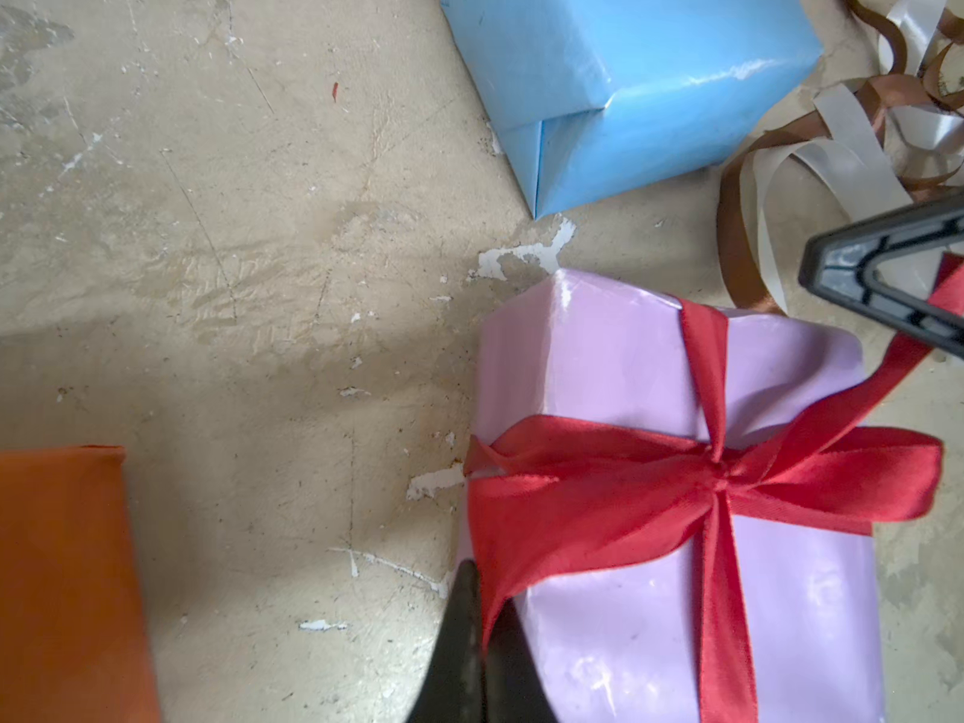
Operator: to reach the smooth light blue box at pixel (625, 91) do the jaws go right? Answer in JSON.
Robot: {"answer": true}
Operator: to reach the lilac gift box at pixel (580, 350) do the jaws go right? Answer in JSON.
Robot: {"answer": true}
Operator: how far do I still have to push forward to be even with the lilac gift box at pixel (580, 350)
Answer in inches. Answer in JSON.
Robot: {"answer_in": 2.0}
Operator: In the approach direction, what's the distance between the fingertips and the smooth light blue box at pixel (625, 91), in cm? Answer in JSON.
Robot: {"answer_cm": 11.5}
